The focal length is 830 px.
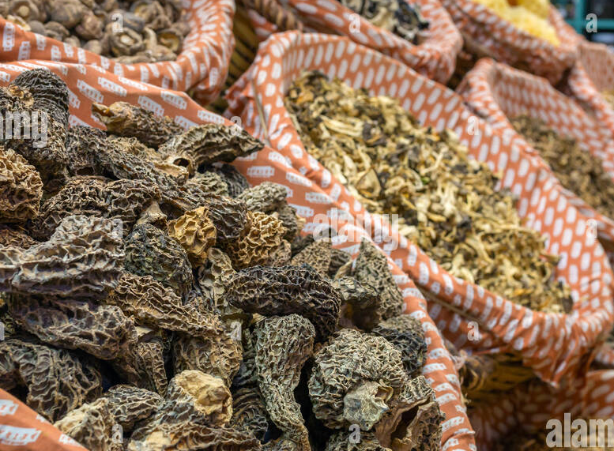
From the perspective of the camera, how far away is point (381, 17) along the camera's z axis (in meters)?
2.15

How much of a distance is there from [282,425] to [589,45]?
259 cm

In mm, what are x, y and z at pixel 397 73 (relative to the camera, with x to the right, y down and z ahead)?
(217, -365, 2001)

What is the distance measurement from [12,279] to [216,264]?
29 centimetres

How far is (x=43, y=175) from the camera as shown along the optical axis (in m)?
1.08

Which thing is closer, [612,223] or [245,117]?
[245,117]

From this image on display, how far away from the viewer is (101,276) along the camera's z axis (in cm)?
90

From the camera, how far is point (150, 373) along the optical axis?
35.8 inches

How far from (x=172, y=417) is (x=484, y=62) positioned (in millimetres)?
1772

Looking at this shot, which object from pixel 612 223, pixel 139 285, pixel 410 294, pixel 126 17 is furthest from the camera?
pixel 612 223

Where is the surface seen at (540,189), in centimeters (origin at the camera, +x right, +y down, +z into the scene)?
(55, -8, 194)

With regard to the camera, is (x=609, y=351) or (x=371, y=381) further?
(x=609, y=351)

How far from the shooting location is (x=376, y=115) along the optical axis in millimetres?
1861

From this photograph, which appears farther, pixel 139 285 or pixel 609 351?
pixel 609 351

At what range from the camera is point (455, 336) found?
1.45m

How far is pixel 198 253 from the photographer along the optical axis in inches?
41.9

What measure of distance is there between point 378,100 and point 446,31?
1.69ft

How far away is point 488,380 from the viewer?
1530mm

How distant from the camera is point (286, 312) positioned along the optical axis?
3.41 feet

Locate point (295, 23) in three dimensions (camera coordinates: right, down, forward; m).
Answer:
(-0.02, -0.46, 1.93)

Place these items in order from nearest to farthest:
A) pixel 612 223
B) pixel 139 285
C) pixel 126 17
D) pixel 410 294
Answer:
pixel 139 285 → pixel 410 294 → pixel 126 17 → pixel 612 223

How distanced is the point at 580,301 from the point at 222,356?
100 cm

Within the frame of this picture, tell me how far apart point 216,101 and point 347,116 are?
0.91 feet
